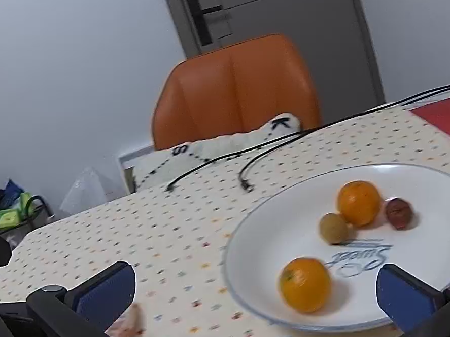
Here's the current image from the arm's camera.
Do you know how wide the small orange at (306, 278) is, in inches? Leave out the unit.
1.4
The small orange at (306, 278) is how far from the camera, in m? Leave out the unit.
0.253
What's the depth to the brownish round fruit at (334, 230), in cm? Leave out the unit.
31.7
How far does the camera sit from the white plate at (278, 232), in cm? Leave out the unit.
34.5
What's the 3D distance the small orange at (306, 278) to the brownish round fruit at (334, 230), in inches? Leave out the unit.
3.0
